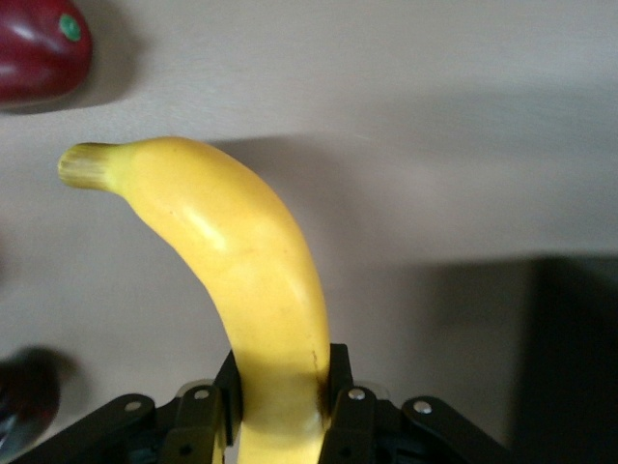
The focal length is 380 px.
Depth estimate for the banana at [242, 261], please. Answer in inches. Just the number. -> 4.6
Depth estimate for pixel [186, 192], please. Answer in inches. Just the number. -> 4.6
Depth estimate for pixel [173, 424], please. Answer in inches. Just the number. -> 3.9
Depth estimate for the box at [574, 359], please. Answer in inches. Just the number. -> 6.4
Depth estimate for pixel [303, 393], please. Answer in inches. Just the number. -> 5.0
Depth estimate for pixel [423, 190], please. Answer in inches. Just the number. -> 7.4
